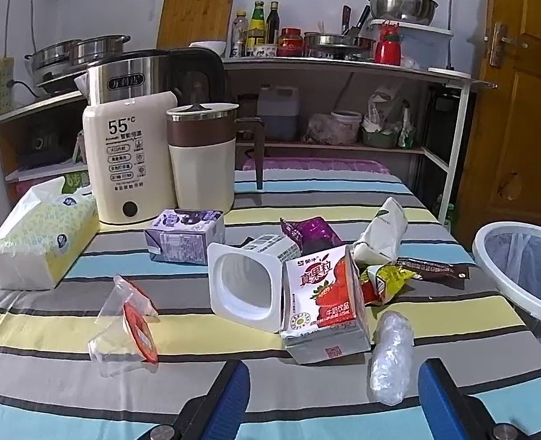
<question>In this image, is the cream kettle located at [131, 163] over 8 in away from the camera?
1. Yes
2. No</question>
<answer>1.</answer>
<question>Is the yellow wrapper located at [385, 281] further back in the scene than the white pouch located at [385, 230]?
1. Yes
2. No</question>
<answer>2.</answer>
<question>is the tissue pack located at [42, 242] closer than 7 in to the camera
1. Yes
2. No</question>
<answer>2.</answer>
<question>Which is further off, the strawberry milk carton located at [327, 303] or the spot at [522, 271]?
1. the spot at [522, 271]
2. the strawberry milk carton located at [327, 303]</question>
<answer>1.</answer>
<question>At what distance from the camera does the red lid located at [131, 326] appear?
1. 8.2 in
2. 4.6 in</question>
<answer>1.</answer>
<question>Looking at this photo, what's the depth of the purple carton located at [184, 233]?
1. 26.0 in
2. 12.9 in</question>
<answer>2.</answer>
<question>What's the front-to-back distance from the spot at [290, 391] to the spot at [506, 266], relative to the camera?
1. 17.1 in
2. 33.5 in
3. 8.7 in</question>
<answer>3.</answer>
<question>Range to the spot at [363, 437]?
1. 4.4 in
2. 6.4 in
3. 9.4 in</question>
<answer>2.</answer>
